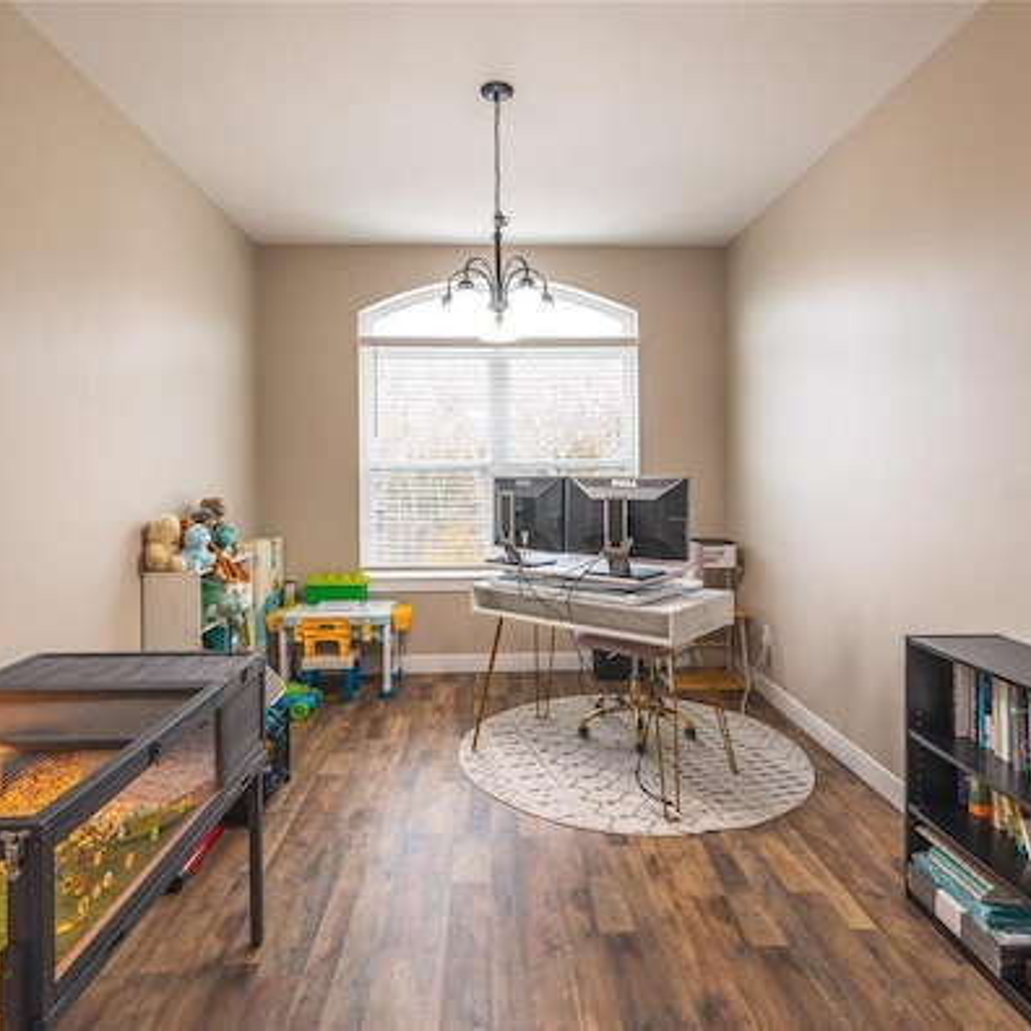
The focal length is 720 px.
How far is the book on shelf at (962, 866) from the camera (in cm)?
202.1
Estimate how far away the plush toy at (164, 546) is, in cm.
308.8
